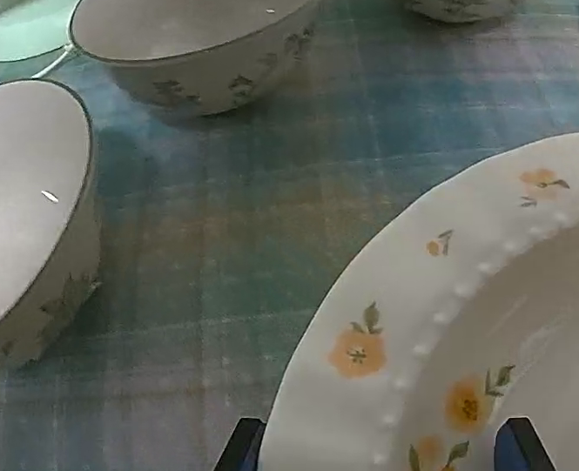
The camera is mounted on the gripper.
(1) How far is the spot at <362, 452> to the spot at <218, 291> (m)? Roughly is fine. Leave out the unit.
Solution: 0.13
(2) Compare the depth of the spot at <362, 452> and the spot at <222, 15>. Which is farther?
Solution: spot at <222, 15>
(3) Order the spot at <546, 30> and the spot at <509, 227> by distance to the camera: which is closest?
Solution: spot at <509, 227>
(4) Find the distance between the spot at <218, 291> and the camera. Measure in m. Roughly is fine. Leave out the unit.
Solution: 0.22
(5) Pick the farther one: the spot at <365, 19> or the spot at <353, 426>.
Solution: spot at <365, 19>
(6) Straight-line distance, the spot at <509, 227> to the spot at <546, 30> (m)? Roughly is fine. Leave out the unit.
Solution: 0.25
